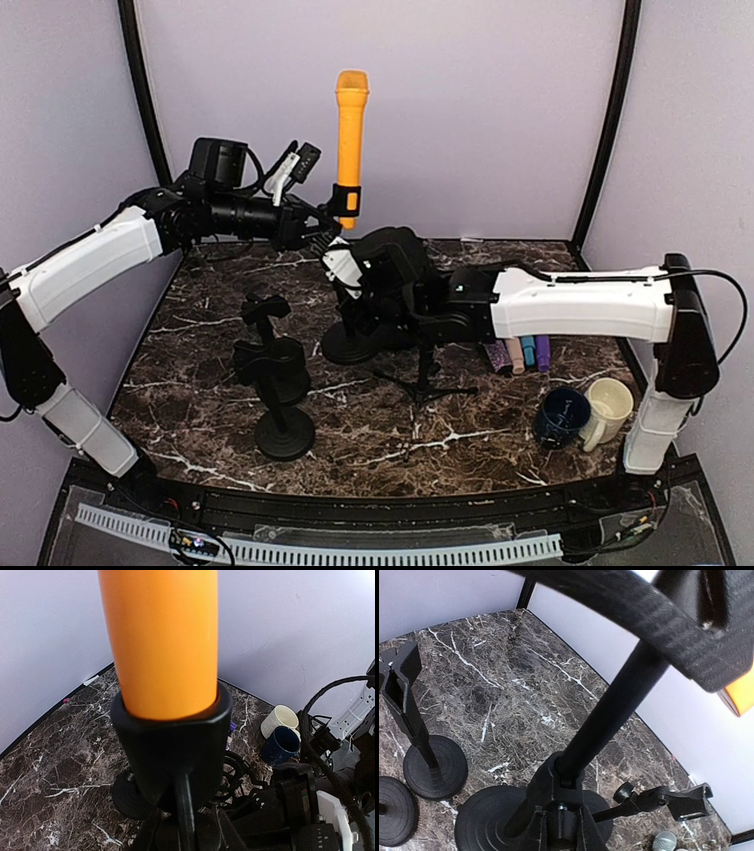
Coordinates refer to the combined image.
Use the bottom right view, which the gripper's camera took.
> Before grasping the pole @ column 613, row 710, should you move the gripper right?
yes
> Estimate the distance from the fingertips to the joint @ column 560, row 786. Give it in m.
0.021
